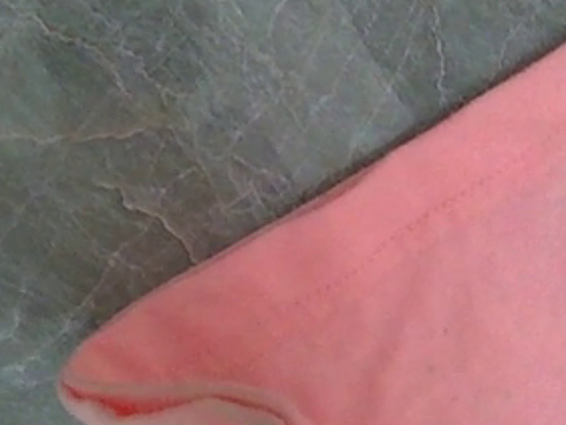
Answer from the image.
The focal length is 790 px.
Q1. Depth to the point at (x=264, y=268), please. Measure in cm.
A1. I'd say 16.8 cm.

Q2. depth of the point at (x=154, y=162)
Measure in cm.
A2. The camera is 16.2 cm from the point at (x=154, y=162).

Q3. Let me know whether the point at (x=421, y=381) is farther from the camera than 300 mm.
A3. nope

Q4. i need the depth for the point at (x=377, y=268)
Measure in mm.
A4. Estimated at 172 mm.

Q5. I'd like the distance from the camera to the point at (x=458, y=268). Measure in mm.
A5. About 176 mm.

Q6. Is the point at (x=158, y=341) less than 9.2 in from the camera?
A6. yep

